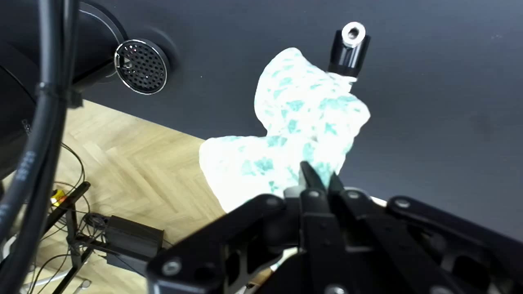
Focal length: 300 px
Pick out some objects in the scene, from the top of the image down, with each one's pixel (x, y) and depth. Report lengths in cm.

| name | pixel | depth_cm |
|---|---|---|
| black metal cylinder | [345, 60] | 28.6 |
| round perforated metal strainer | [141, 65] | 48.8 |

